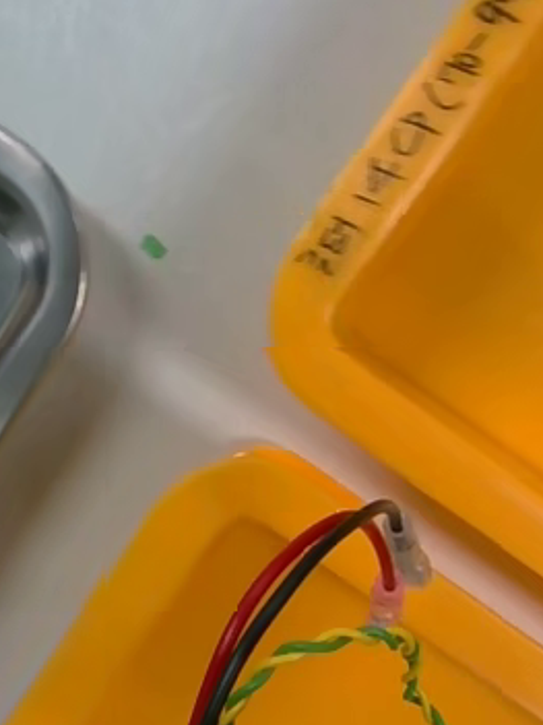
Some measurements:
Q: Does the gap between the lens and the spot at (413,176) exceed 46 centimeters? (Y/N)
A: N
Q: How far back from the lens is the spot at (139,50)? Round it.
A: 26 centimeters
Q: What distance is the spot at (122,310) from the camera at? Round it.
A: 26 centimeters
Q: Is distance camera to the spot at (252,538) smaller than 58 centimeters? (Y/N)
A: Y
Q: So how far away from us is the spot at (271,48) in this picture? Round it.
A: 25 centimeters
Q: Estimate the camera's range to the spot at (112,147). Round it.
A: 26 centimeters
